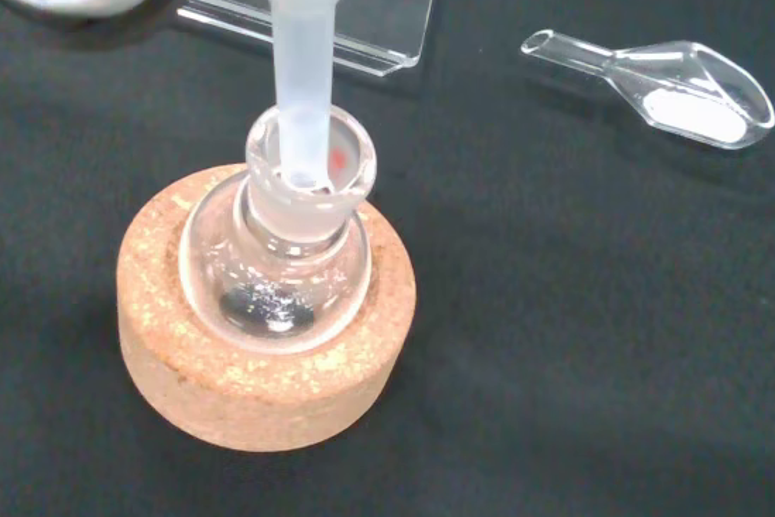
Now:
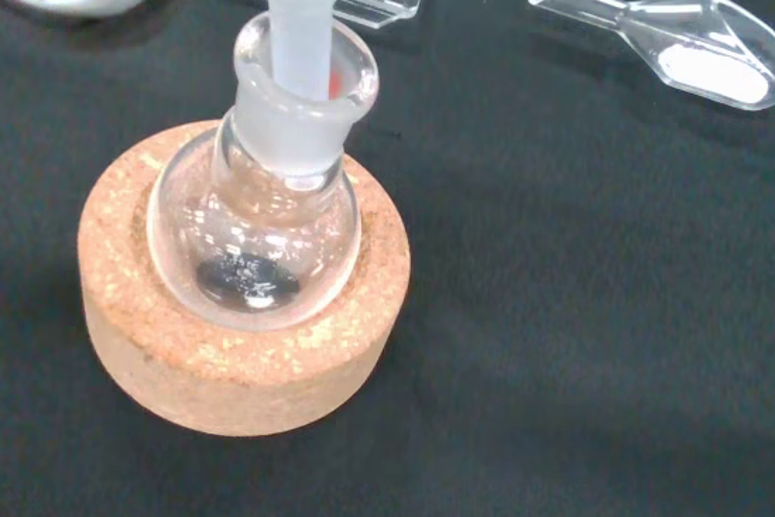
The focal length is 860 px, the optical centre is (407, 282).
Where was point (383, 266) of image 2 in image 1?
[391, 295]
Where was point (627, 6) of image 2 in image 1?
[613, 54]
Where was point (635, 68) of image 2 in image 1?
[622, 110]
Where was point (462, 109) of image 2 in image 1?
[461, 150]
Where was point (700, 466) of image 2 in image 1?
[685, 480]
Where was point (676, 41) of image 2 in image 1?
[660, 86]
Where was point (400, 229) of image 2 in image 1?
[406, 261]
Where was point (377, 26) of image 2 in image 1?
[382, 74]
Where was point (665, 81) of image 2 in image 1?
[649, 122]
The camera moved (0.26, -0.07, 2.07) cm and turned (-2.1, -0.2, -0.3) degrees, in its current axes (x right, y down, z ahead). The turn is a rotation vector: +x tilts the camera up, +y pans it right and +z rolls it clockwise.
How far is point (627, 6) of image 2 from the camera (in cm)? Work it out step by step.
Same point in image 1: (613, 54)
Lens distortion: small
Corrected for the turn = (613, 54) rotated by (2.1, 0.2, 0.3) degrees = (620, 21)
Shift in y = 21 - 6 = 15 px
Pixels from centre = 21 - 282 = -261 px
Depth = (focal length * move down - pixels from centre * move ahead) / shift = (860 * (-0.07) - (-261) * 2.07) / 15 = (-60.2 - (-540.27)) / 15 = 480.07 / 15 = 32.0 cm
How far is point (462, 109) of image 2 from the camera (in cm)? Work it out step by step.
Same point in image 1: (461, 150)
Lens distortion: small
Corrected for the turn = (461, 150) rotated by (2.1, 0.2, 0.3) degrees = (465, 118)
Shift in y = 118 - 109 = 9 px, too small to triangulate
Depth by eye ~ 29.3 cm
